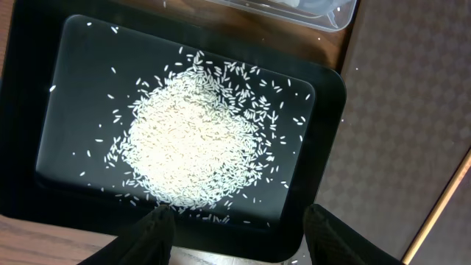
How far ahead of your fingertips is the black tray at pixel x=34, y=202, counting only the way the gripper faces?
Approx. 91 millimeters
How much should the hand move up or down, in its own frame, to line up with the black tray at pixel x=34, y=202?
76 millimeters down
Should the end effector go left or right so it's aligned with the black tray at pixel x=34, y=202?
Left
